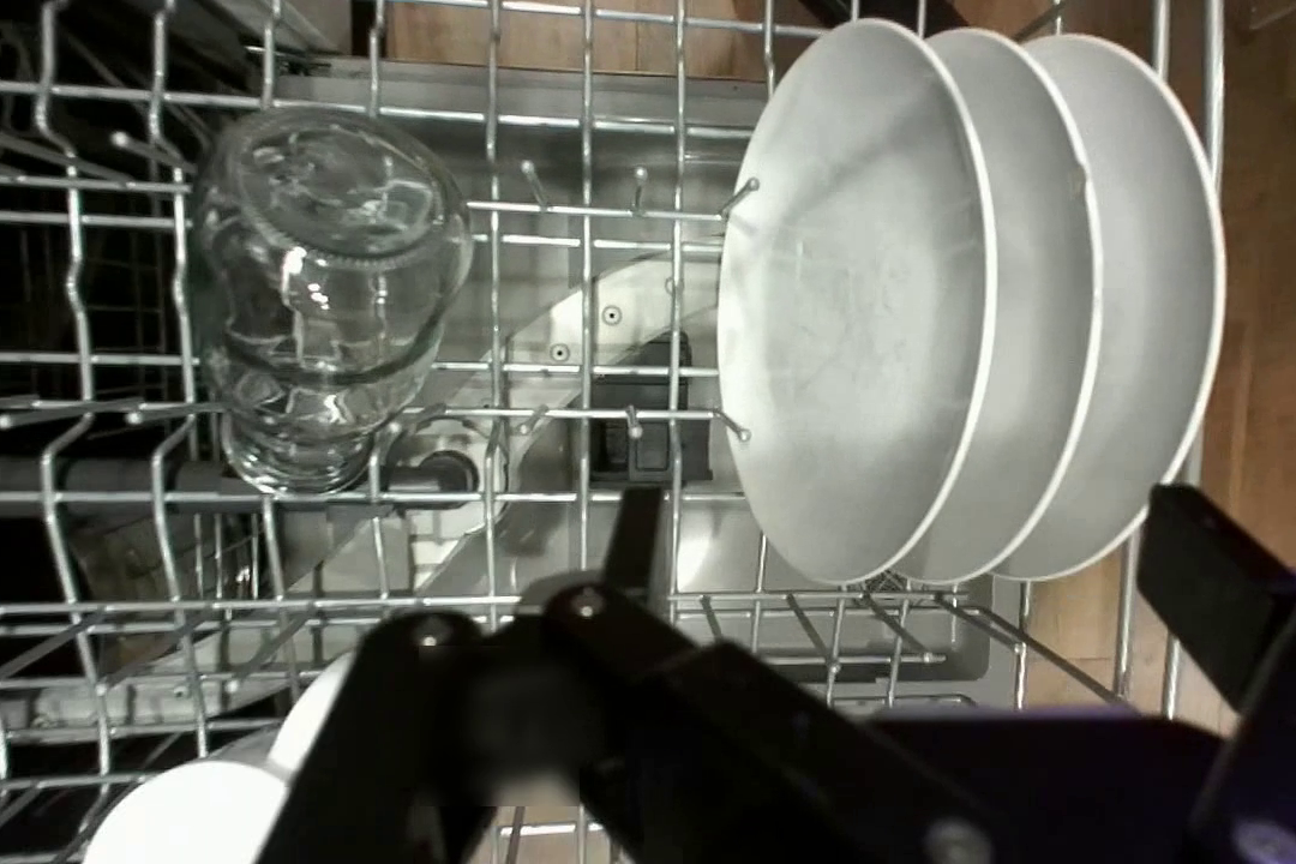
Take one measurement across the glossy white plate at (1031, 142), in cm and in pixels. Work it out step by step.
True size ≈ 15.9 cm
Edge pixels: (989, 569), (1022, 50)
Size in pixels = √((1022 − 989)² + (569 − 50)²) = 520 px
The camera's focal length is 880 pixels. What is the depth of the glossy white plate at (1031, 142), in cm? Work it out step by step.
Depth = focal length × true size ÷ size in pixels = 880 × 15.9 ÷ 520 = 26.9 cm
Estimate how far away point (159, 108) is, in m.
0.353
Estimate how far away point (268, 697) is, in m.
0.425
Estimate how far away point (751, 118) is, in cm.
78.4
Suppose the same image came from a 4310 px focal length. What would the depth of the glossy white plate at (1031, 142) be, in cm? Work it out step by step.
Depth = focal length × true size ÷ size in pixels = 4310 × 15.9 ÷ 520 = 131.8 cm
